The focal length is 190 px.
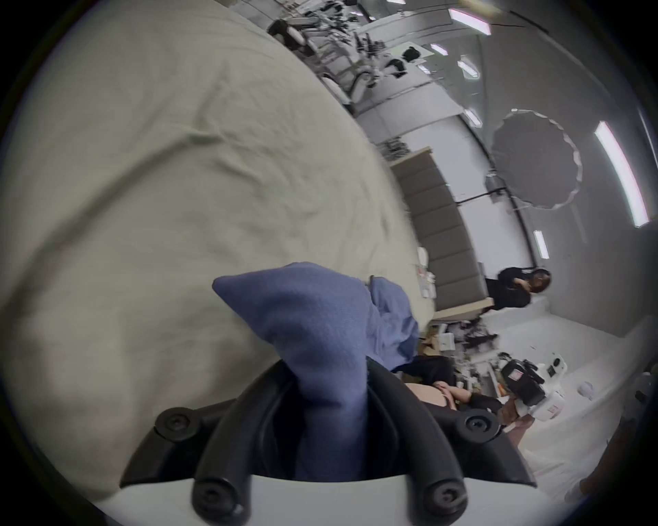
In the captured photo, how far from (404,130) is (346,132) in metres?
2.51

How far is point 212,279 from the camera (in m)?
0.13

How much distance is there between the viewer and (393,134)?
96.67 inches

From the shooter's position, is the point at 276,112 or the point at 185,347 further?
the point at 276,112

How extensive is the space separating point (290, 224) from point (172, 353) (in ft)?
0.57

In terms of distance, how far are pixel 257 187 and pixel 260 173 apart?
2.1 cm

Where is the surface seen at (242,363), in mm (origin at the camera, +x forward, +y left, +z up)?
(124, 65, -75)

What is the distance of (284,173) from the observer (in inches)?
9.23

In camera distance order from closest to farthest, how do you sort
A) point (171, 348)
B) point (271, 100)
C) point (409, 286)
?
1. point (171, 348)
2. point (271, 100)
3. point (409, 286)

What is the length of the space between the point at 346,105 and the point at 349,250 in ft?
8.72

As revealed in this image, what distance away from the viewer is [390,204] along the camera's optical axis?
2.662 ft

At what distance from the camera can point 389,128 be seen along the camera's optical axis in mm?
2510

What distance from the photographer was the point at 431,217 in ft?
3.83

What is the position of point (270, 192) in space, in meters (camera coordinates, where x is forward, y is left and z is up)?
(0.203, 0.066, 0.079)

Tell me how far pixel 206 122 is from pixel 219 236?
13.4cm

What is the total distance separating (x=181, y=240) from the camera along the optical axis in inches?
4.39

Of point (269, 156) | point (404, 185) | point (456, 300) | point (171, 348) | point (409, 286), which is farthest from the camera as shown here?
point (404, 185)

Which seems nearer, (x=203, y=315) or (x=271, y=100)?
(x=203, y=315)

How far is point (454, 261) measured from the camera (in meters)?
1.05

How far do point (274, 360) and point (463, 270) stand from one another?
1230 mm

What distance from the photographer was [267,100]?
0.25 meters

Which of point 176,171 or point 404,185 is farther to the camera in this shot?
point 404,185

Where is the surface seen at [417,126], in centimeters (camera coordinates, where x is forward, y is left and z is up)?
(221.0, -130.0, 202.6)
